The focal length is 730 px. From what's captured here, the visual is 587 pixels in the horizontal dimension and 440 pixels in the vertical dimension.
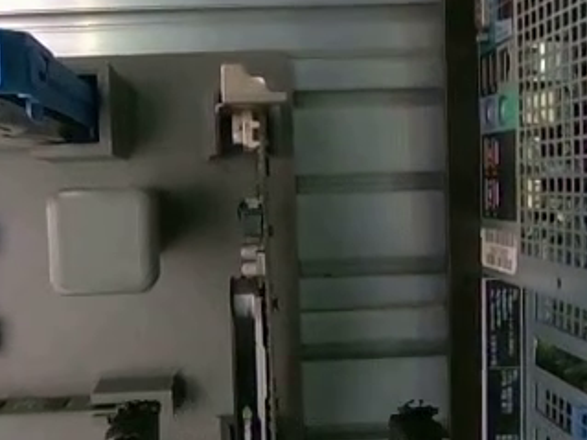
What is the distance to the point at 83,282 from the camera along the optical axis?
0.192 metres

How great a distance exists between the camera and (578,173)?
24.7 cm

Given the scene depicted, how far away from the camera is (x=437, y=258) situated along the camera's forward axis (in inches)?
13.74

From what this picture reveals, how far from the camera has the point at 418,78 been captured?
0.343m

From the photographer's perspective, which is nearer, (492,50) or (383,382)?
(492,50)

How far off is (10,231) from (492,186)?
8.54 inches

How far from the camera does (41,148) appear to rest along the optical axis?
288 mm

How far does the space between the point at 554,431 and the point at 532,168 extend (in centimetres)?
11.6

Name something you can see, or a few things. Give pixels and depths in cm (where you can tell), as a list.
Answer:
- gpu (253, 394): 26.4 cm
- pale bracket (253, 109)

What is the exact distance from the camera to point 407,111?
34.4cm

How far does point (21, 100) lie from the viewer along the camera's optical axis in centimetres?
19.5

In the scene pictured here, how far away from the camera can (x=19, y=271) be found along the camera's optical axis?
1.067 feet

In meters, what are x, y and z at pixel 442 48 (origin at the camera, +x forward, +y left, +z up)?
(0.332, -0.067, 0.077)

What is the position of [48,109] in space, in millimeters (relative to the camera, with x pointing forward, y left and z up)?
(222, 77, 35)

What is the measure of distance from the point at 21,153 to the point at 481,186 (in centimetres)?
20.9

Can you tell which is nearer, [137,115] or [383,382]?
[137,115]

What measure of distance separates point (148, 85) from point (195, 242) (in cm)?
7.5
